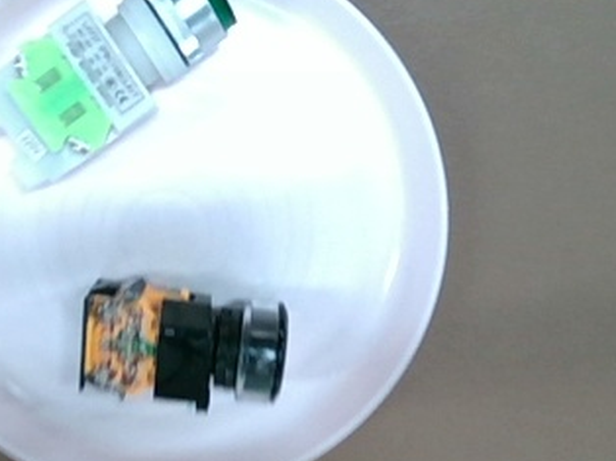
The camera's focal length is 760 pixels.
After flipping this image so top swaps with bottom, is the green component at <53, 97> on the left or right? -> Left
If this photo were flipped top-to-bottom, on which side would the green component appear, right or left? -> Left
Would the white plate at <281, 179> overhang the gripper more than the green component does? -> Yes
